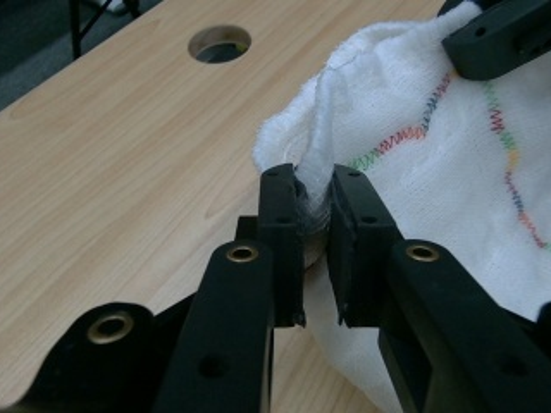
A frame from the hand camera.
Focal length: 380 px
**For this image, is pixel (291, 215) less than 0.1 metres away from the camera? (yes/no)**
yes

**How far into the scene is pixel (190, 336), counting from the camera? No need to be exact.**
Somewhere near 5 centimetres.

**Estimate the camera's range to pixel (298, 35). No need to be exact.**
About 29 centimetres from the camera.

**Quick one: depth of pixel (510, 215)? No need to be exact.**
Around 17 centimetres.

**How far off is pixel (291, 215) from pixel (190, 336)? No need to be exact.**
Roughly 3 centimetres in a straight line.

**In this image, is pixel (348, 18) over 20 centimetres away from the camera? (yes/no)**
yes

